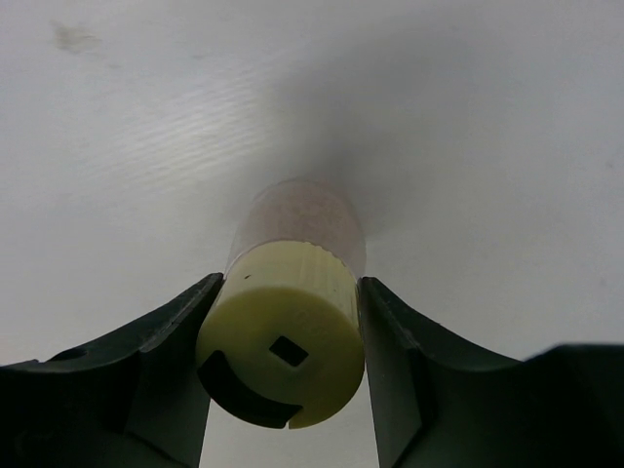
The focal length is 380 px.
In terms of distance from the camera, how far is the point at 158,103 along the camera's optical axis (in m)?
0.178

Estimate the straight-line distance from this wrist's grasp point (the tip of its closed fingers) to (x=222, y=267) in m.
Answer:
0.069

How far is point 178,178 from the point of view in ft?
0.622

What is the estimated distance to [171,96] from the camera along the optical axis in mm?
177

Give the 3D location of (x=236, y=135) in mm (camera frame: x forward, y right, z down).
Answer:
(184, -35, -51)

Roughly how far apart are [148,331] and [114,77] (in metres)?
0.138

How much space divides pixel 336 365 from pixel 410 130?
0.128 metres

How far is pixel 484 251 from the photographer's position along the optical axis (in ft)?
0.683

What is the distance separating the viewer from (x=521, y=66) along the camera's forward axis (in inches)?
7.06

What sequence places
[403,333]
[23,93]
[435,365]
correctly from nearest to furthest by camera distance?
1. [435,365]
2. [403,333]
3. [23,93]

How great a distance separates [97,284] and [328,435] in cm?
16.8

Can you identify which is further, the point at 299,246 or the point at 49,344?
the point at 49,344

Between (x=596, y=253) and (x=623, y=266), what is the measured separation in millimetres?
20

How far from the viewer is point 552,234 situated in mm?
207

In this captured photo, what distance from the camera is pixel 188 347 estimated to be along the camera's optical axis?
0.101m

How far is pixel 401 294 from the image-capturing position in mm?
215

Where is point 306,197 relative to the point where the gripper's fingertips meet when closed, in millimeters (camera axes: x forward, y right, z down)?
(35, 5, -38)

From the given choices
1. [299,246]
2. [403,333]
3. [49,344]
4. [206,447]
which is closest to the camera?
[403,333]

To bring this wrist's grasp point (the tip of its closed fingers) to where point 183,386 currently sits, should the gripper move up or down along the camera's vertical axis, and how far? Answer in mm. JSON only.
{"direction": "down", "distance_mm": 21}

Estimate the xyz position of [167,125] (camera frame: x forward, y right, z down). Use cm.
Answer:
(18.1, -6.7, -5.5)

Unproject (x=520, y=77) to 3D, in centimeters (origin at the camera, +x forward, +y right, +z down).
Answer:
(18.1, 10.2, -7.8)

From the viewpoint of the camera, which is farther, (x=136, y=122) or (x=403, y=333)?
(x=136, y=122)

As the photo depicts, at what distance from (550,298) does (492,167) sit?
8.9cm

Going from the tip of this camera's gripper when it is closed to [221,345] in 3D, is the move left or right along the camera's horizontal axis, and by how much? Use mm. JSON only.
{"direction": "left", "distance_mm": 17}

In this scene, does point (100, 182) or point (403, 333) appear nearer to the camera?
point (403, 333)

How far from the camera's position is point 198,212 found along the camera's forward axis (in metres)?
0.195

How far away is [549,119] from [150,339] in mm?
204
